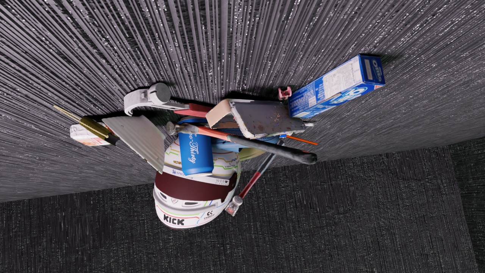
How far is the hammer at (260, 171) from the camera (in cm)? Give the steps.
Opposite edges: (280, 139), (228, 213)
Real size across the line of sight ≈ 29.3 cm
Size in pixels = √((280 − 228)² + (213 − 139)²) = 90 px
Focal length ≈ 350 px
Distance from the camera = focal length × real size / size in pixels = 350 × 29.3 / 90 = 113.9 cm
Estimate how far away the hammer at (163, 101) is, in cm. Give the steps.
Opposite edges: (124, 106), (212, 108)
Real size across the line of sight ≈ 18.9 cm
Size in pixels = √((212 − 124)² + (108 − 106)²) = 88 px
Distance from the camera = focal length × real size / size in pixels = 350 × 18.9 / 88 = 75.2 cm
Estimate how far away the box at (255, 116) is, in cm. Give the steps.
Opposite edges: (205, 116), (303, 122)
Real size across the line of sight ≈ 21.5 cm
Size in pixels = √((303 − 205)² + (122 − 116)²) = 98 px
Distance from the camera = focal length × real size / size in pixels = 350 × 21.5 / 98 = 76.8 cm
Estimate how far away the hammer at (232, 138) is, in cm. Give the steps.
Opposite edges: (166, 125), (317, 159)
Real size across the line of sight ≈ 32.0 cm
Size in pixels = √((317 − 166)² + (159 − 125)²) = 155 px
Distance from the camera = focal length × real size / size in pixels = 350 × 32.0 / 155 = 72.3 cm
